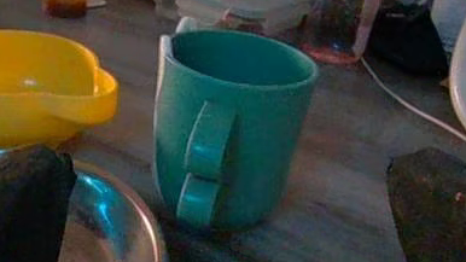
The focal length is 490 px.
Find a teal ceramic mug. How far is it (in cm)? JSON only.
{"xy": [232, 89], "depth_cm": 20.6}
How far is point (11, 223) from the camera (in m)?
0.069
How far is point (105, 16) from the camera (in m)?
0.560
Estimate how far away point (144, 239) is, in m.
0.208
